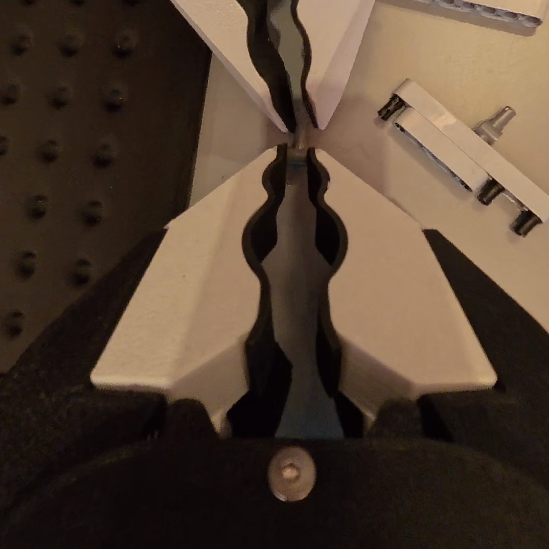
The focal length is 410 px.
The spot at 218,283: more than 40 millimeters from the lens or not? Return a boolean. True
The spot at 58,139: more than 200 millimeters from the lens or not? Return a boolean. False
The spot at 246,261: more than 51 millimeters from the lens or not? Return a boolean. True
